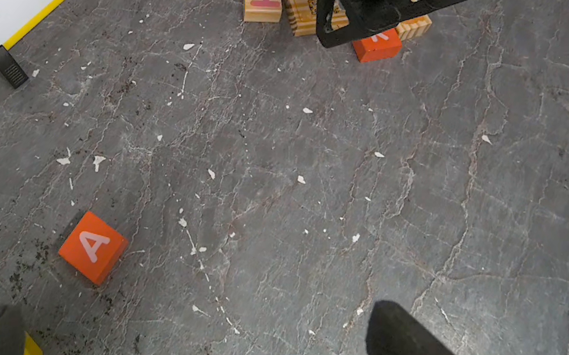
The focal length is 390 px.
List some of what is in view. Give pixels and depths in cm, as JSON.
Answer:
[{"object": "block", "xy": [92, 246], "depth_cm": 22.7}]

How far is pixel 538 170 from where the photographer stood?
319mm

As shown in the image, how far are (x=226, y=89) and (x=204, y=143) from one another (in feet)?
0.149

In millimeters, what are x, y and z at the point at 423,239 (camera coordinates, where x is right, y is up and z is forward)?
(84, -34, 287)

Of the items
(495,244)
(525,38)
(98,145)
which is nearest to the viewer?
(98,145)

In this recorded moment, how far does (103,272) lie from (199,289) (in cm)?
5.9

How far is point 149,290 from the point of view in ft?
0.794

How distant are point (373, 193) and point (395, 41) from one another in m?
0.113

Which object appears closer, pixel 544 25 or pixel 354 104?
pixel 354 104

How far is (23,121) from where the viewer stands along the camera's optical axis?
0.825ft

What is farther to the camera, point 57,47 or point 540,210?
point 540,210

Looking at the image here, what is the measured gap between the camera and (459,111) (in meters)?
0.324

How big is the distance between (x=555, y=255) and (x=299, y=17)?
22.1cm

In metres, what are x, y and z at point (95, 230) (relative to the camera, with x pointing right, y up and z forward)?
(-0.117, -0.031, 0.230)

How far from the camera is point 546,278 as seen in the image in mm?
295

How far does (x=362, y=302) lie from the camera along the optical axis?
268 mm

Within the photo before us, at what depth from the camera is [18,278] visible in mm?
226

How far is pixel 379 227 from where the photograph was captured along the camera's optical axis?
0.930 ft
